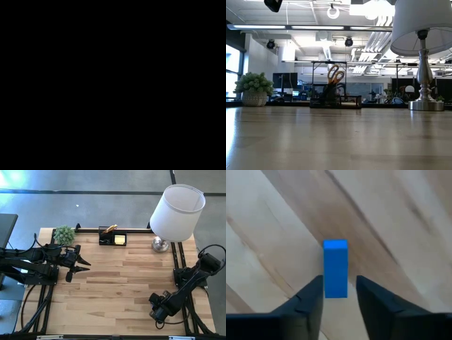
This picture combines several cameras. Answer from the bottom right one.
1. whats closer to the camera the small blue block @ 335,266 or the point at 416,307
Format: JSON
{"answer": "point at 416,307"}
2. Taking depth into account, what's the distance between the small blue block @ 335,266 and the point at 416,307 in inches? Format: JSON
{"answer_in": 2}
3. Looking at this photo, what's the depth of the point at 348,263 in inches? Format: JSON
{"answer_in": 5}
4. Which is closer: the point at 287,215, the point at 318,293? Format: JSON
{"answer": "point at 318,293"}
5. I want to know how far the point at 443,289 is from the camera. I need it in inches. Format: JSON
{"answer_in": 6}
6. How far back from the lens is the point at 435,240 in inches? Format: JSON
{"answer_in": 5}
